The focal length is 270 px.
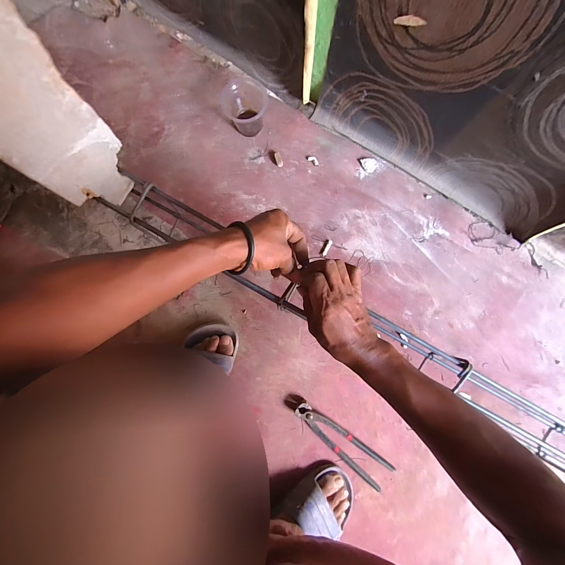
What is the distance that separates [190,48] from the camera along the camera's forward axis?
2.053ft

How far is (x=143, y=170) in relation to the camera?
22.89 inches

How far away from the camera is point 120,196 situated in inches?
16.73

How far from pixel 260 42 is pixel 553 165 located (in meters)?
0.569

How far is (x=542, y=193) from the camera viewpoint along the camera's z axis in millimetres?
488

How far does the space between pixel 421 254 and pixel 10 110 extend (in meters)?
0.650

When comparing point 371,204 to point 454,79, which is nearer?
point 454,79

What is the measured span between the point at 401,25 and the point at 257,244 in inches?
15.13

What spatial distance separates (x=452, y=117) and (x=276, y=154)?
0.324m

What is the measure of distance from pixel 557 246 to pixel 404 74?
1.568ft

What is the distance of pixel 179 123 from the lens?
1.985 feet

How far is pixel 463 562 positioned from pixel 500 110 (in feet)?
2.641

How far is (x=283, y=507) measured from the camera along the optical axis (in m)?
0.487

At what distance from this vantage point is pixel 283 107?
1.989ft

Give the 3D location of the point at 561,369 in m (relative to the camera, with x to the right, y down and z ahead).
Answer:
(0.580, 0.180, 0.566)

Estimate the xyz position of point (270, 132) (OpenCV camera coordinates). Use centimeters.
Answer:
(-2.6, -33.1, 59.9)

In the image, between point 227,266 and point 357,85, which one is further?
point 357,85

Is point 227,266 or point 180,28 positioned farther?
point 180,28

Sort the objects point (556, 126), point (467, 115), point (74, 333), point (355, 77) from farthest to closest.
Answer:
point (355, 77), point (467, 115), point (556, 126), point (74, 333)

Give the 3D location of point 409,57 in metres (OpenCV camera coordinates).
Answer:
(0.192, -0.340, 0.411)

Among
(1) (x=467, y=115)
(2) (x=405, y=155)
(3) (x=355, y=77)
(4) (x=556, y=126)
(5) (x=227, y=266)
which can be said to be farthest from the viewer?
(2) (x=405, y=155)

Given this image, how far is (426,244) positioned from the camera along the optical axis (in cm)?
58.6

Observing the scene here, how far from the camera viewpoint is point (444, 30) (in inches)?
14.11
